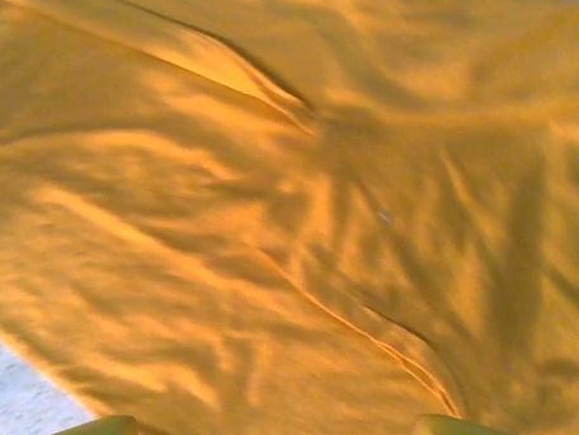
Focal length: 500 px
1. what is distance of the point at (353, 393) to the camera
23.9 centimetres
2. Can you tell how far the point at (292, 304) is from the camera?
26.1 centimetres
3. Work out how much farther the point at (17, 361) lies from the camera than the point at (498, 416) does.
7.6 centimetres
4. How much further from the camera does the point at (221, 99) appear to be than the point at (490, 209)?
6.4 centimetres
5. What's the distance from my viewpoint to the point at (174, 276)?
28.5 centimetres
6. how far apart the point at (221, 99) and the point at (17, 361)
20.8 centimetres
7. How far is it from the point at (490, 209) over to the point at (292, 304)?
11.1 centimetres
